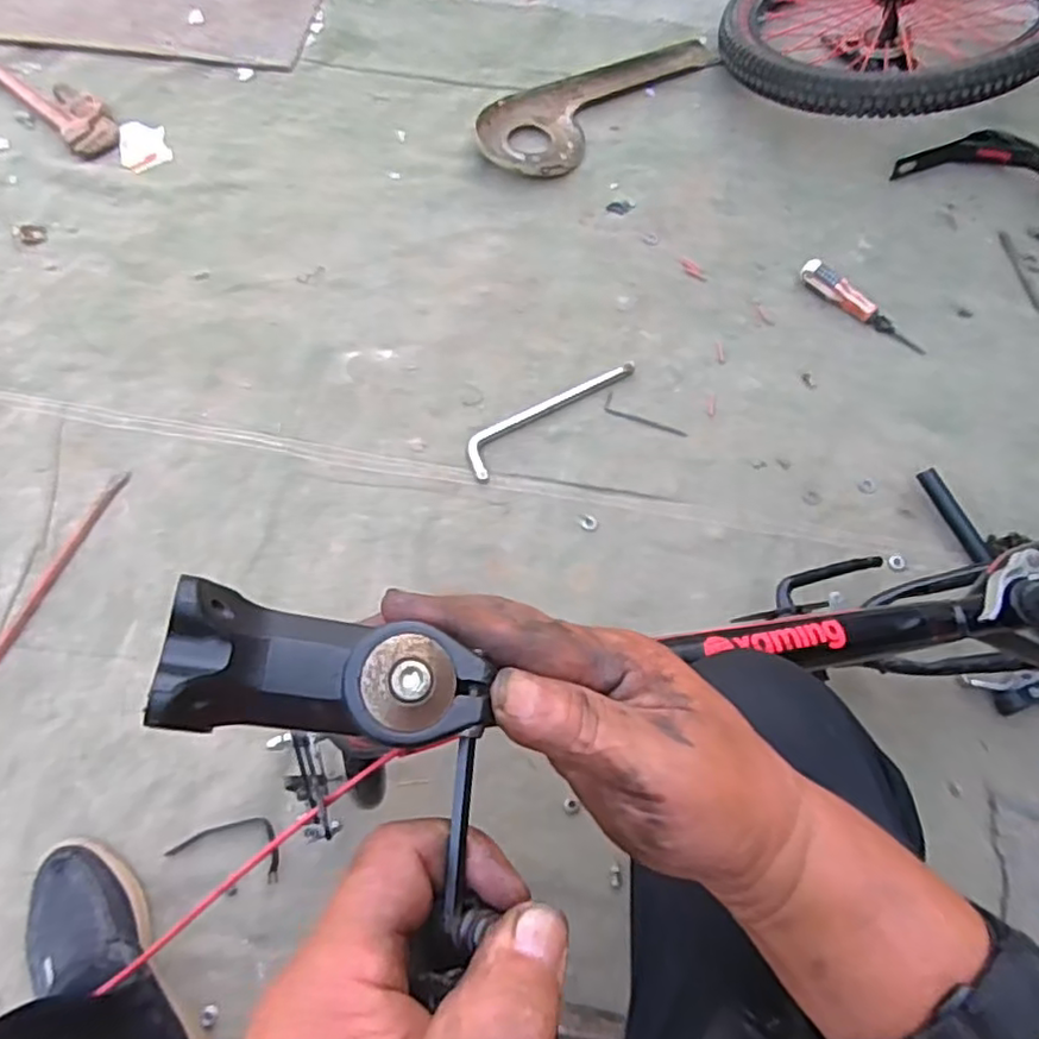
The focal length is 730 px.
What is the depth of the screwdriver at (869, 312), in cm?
98.3
